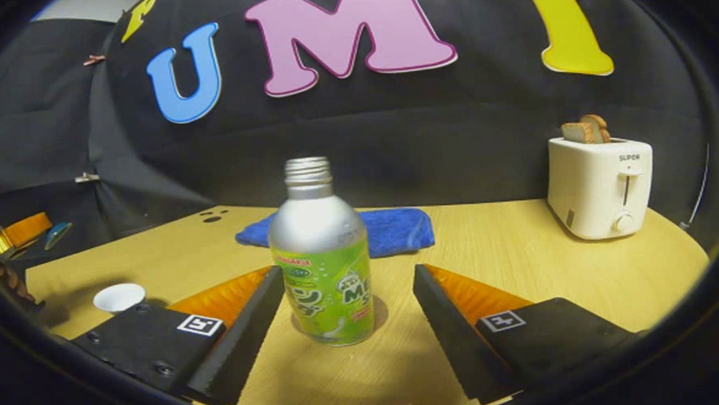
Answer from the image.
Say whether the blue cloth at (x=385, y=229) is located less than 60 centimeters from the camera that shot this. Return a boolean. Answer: true
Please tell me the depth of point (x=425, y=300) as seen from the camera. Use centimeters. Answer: Point (x=425, y=300) sits about 13.2 centimeters away.
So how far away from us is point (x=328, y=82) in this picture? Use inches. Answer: Its depth is about 18.0 inches.
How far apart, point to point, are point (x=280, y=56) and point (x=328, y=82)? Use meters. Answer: 0.130 meters or so.
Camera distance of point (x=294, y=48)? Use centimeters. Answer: I'd estimate 43.3 centimeters.
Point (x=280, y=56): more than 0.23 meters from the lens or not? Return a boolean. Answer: true
